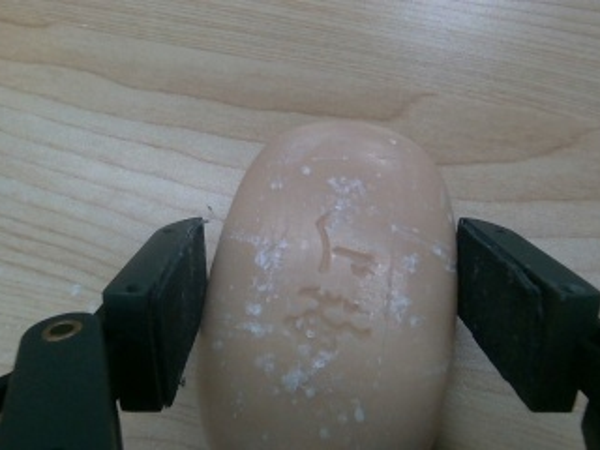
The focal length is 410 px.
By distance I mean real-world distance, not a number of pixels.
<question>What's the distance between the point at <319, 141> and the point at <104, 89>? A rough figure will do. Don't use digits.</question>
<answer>Nine centimetres.</answer>
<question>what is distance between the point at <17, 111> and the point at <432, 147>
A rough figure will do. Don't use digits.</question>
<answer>Fourteen centimetres.</answer>
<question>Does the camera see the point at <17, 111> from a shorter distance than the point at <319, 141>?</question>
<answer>No.</answer>
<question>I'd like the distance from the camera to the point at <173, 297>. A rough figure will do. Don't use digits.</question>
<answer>Seven centimetres.</answer>
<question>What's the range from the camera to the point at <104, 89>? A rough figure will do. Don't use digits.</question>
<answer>Fourteen centimetres.</answer>
